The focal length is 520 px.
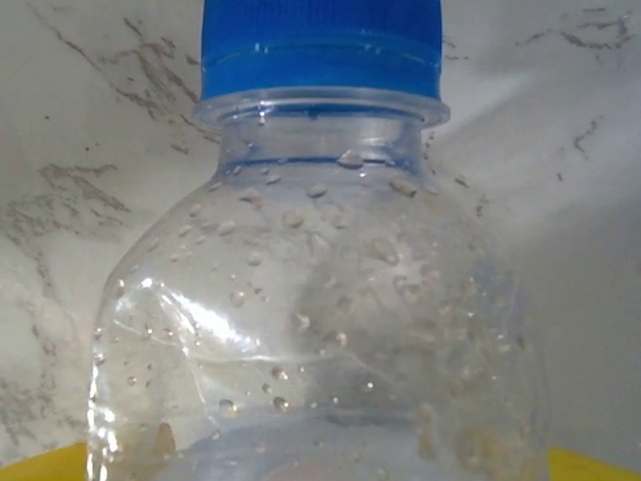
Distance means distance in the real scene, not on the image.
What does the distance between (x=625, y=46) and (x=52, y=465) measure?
12.1cm

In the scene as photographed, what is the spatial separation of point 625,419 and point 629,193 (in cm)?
4.7

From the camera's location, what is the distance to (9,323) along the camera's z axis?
3.89 inches

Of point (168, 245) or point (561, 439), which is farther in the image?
point (561, 439)

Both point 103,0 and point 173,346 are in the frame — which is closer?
point 173,346

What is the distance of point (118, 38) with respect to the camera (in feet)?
0.309

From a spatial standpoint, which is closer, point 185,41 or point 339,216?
point 339,216

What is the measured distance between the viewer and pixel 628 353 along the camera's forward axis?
10.6cm

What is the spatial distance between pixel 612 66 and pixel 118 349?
0.327ft

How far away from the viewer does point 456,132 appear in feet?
0.326

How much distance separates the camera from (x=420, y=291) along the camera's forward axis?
6.2cm

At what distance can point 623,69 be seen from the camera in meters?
0.100

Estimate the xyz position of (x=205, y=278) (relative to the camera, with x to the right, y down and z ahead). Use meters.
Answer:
(-0.014, 0.004, 0.061)

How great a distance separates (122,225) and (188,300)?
4.4cm

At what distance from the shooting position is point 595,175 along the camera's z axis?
102 millimetres

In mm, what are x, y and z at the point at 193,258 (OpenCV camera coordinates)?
(-15, 2, 63)

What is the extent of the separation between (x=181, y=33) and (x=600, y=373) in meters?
0.106

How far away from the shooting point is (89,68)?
94 mm

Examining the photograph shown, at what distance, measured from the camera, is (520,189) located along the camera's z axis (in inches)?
3.99

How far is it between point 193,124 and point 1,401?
6.6 centimetres

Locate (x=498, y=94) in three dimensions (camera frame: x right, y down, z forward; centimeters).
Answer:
(3.4, -2.8, 9.9)
